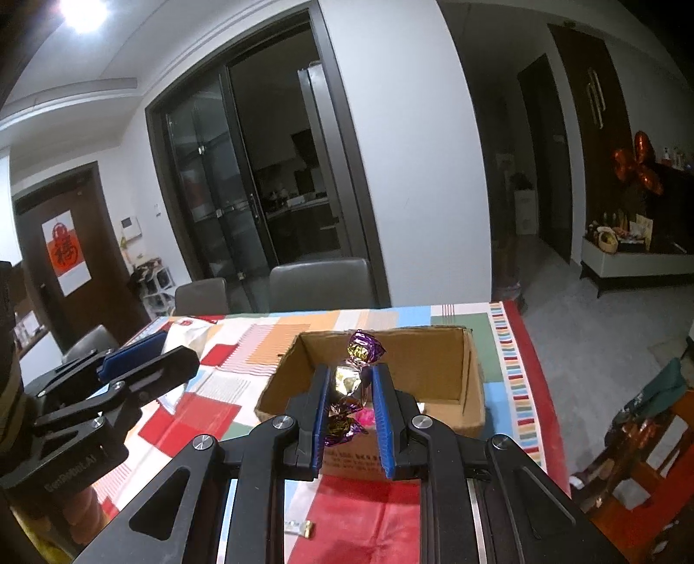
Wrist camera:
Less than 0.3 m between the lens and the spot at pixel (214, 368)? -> No.
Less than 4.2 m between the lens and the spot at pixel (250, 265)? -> Yes.
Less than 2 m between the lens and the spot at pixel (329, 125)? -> Yes.
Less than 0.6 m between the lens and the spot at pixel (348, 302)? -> No.
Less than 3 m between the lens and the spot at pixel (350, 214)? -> Yes.
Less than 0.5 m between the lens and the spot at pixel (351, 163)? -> No.
